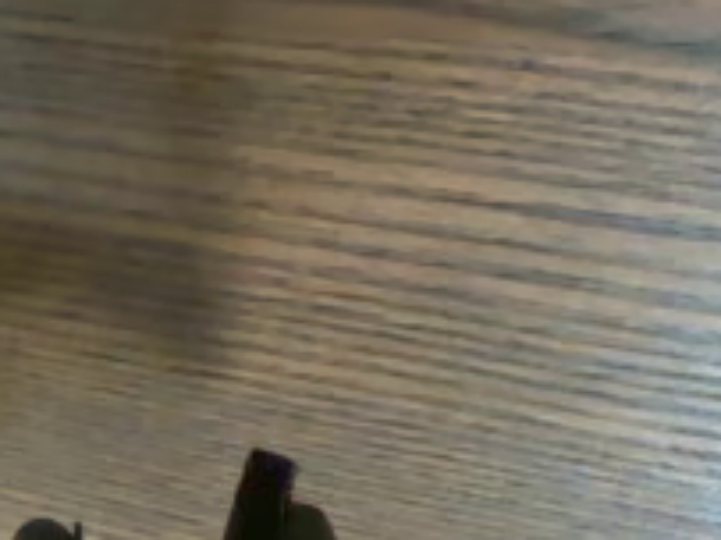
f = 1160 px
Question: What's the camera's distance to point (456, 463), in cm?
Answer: 11.6

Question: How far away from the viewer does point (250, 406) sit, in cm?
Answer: 11.6

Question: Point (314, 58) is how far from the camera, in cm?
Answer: 9.9

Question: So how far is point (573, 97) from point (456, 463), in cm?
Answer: 3.8

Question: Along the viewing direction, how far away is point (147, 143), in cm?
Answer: 10.4

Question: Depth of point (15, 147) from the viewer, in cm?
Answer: 10.6

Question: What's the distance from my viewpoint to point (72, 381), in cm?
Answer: 11.8

